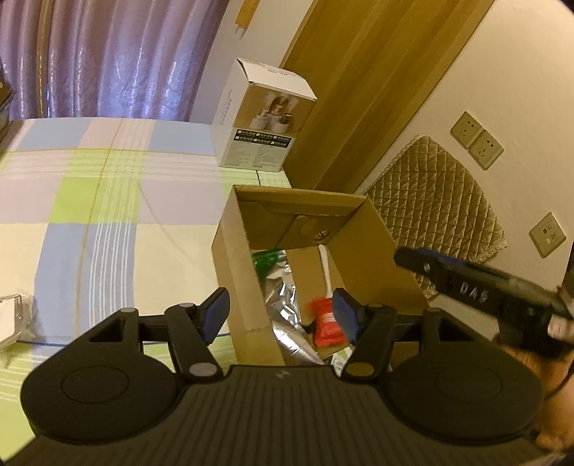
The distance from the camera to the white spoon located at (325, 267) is 43.9 centimeters.
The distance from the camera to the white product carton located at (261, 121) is 43.9 centimeters.
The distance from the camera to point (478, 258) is 54.4 centimeters.
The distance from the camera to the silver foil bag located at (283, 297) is 33.0 centimeters.
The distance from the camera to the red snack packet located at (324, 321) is 33.3 centimeters.
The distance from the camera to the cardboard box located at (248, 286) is 24.6 centimeters.
